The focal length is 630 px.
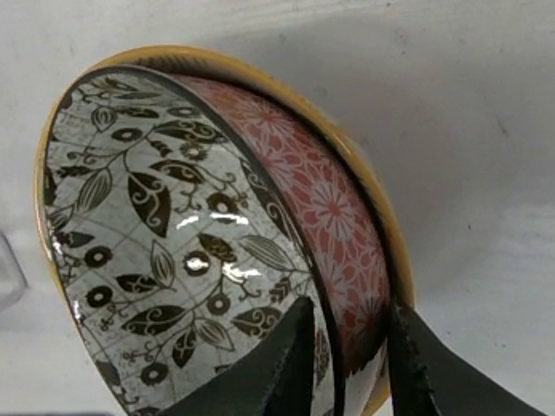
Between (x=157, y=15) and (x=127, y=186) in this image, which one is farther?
(x=157, y=15)

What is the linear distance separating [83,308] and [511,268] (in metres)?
0.131

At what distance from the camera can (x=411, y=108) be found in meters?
0.186

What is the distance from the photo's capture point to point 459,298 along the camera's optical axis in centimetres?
20.1

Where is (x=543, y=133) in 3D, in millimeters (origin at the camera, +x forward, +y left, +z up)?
(169, -74, 21)

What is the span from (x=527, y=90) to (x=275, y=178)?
0.084 metres

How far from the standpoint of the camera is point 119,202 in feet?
0.639

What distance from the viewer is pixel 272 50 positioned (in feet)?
0.661

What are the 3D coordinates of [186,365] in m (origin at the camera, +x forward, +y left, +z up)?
(0.201, 0.028, -0.049)

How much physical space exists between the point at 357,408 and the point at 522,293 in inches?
3.11

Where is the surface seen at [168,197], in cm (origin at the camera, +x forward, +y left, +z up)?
(19.9, 3.3, 0.3)

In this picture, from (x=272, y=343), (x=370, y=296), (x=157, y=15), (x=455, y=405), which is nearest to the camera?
(x=455, y=405)

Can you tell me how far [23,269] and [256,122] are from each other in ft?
0.686

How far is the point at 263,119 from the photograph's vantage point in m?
0.140

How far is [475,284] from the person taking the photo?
197 millimetres

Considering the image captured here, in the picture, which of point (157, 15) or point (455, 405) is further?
point (157, 15)

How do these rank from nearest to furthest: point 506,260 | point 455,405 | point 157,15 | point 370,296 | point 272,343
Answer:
point 455,405
point 272,343
point 370,296
point 506,260
point 157,15

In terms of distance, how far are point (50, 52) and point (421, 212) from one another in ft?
0.497

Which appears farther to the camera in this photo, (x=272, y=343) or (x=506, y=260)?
(x=506, y=260)

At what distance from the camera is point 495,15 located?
164mm

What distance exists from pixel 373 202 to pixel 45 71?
0.530 ft

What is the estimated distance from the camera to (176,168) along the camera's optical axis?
0.194 meters

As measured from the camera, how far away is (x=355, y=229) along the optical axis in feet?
0.451
